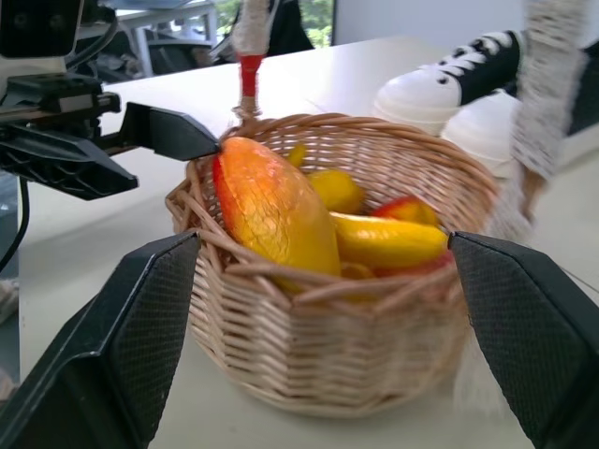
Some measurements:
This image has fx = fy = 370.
<question>Depth of the spot at pixel [36, 124] from the viewer?
[a] 6.8 inches [b] 3.6 inches [c] 12.9 inches [d] 1.9 inches</question>
<answer>a</answer>
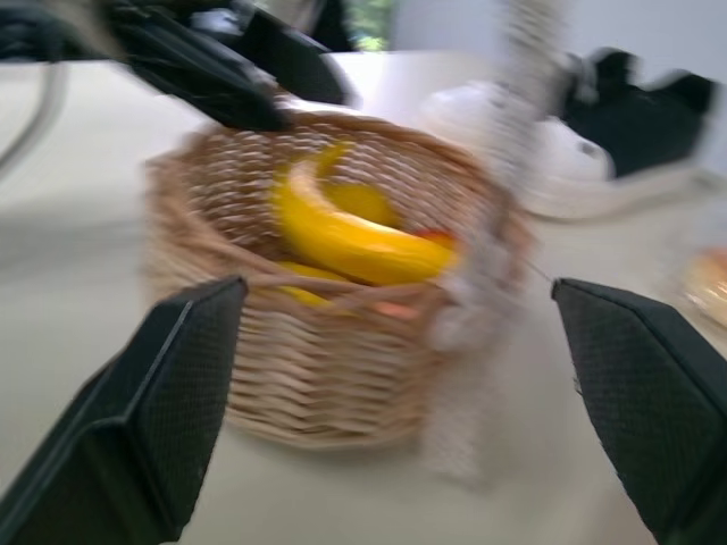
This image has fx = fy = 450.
<question>Depth of the spot at pixel [219, 216] from the viewer?
[a] 11.4 inches [b] 16.6 inches [c] 24.2 inches [d] 35.2 inches</question>
<answer>a</answer>
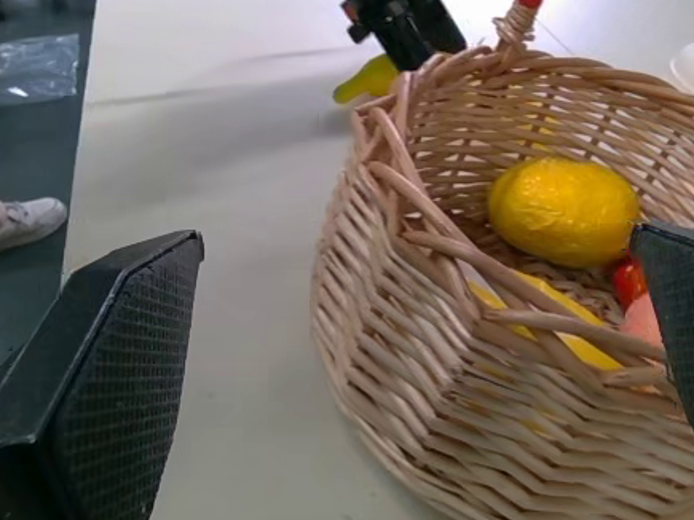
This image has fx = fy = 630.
<question>Depth of the spot at pixel [117, 353] from the viewer?
[a] 0.7 inches [b] 1.4 inches [c] 2.7 inches</question>
<answer>c</answer>
